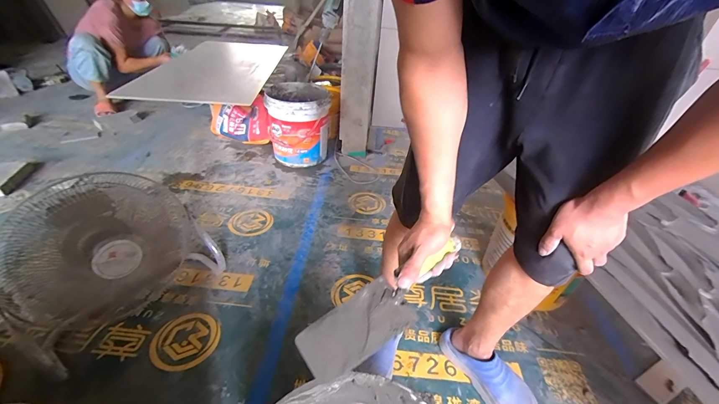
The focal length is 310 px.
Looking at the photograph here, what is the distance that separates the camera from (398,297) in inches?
19.87

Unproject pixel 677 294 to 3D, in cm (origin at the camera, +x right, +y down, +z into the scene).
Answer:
(61.4, 17.9, 59.3)

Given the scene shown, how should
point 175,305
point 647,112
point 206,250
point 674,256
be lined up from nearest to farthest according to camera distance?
point 647,112 < point 674,256 < point 175,305 < point 206,250

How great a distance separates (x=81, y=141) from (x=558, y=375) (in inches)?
86.68

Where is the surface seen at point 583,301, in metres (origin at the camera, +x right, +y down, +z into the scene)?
(0.735, 0.327, 1.011)

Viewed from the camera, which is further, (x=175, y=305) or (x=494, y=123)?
(x=175, y=305)

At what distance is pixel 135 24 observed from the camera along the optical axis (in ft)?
6.520

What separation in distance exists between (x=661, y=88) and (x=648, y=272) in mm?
418

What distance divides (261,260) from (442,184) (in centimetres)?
80.3

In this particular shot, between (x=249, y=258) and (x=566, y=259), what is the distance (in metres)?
0.930

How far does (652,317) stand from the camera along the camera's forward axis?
547 millimetres

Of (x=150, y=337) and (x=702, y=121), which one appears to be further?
(x=150, y=337)

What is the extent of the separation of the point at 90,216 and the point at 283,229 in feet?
1.917

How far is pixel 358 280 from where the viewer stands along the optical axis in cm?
101.9

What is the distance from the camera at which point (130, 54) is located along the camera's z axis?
1.952 meters

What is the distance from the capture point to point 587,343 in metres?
0.902

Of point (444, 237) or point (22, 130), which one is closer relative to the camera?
point (444, 237)

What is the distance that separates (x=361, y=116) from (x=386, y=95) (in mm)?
422

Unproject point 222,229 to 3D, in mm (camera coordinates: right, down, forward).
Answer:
(-525, 105, 1179)

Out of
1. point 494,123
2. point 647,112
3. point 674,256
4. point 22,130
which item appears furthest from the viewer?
point 22,130

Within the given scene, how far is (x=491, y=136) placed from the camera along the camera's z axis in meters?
0.556

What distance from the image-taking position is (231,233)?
1.166 metres

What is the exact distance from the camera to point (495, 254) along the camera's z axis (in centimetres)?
103.7
